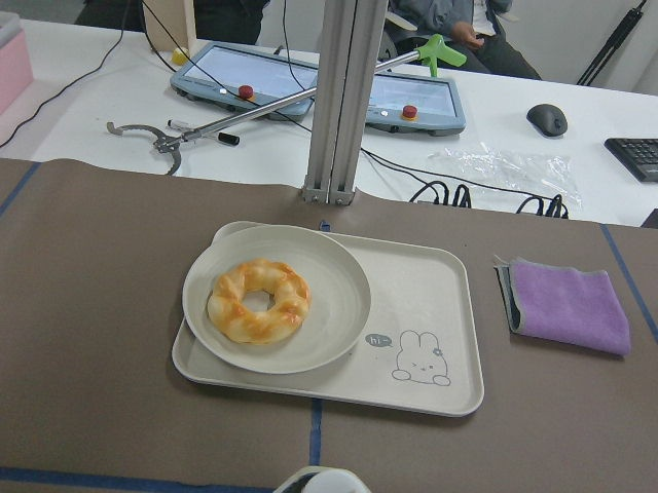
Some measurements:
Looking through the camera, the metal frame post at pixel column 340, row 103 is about 0.563m away.
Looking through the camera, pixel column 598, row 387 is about 0.505m away.
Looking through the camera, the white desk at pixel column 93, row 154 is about 0.800m away.
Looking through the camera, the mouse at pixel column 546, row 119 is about 1.010m away.
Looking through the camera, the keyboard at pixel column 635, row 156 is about 0.964m away.
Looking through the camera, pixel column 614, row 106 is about 1.128m away.
